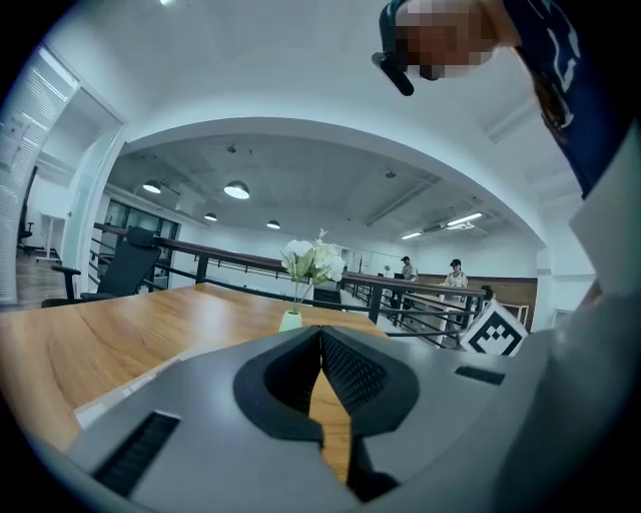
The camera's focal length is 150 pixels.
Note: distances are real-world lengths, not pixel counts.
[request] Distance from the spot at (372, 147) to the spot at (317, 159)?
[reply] 2.83 m
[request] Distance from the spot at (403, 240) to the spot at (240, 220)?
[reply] 8.22 m
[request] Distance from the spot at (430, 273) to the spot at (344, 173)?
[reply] 5.96 m
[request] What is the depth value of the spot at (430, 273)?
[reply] 6.23 m
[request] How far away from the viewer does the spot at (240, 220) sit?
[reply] 6.81 m
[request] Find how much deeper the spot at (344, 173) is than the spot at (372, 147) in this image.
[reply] 2.75 m
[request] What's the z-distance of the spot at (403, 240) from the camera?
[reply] 7.21 m
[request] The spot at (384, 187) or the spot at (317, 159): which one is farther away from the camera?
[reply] the spot at (384, 187)
